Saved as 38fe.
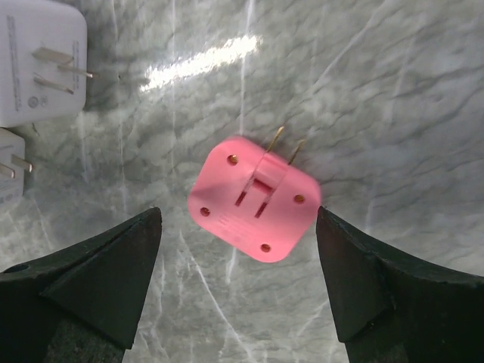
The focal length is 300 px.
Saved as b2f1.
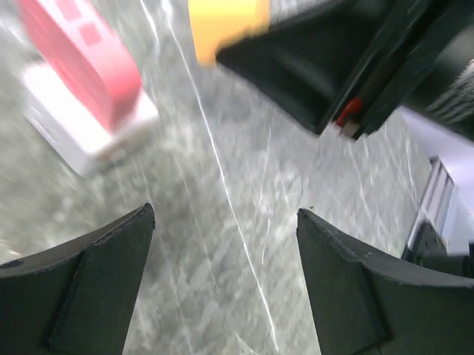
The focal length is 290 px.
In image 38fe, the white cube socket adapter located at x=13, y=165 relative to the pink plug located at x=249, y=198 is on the left.
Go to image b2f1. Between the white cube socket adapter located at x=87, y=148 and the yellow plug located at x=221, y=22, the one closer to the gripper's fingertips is the white cube socket adapter.
